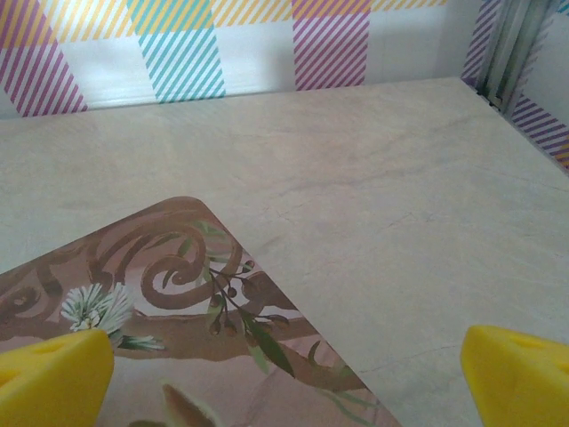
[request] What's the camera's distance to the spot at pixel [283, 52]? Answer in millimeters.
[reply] 408 mm.
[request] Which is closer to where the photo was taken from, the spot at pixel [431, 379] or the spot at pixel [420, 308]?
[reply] The spot at pixel [431, 379].
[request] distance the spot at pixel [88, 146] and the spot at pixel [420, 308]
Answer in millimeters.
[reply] 353 mm.
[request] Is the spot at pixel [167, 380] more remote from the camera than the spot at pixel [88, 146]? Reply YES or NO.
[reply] NO.
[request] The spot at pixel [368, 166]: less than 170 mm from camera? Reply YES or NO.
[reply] NO.
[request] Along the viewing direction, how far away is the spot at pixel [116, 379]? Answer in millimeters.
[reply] 186 mm.
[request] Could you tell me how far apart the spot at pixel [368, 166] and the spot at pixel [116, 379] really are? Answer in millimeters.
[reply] 246 mm.
